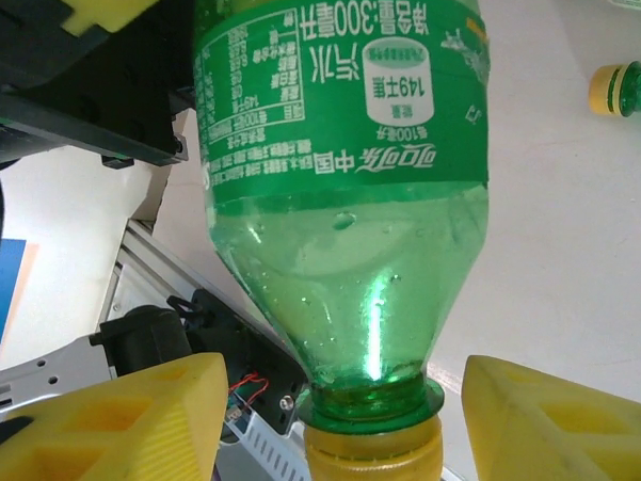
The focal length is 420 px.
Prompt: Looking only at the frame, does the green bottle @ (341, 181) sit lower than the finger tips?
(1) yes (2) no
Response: (2)

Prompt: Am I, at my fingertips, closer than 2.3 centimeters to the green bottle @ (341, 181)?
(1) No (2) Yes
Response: (1)

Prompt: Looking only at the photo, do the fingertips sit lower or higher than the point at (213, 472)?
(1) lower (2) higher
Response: (2)

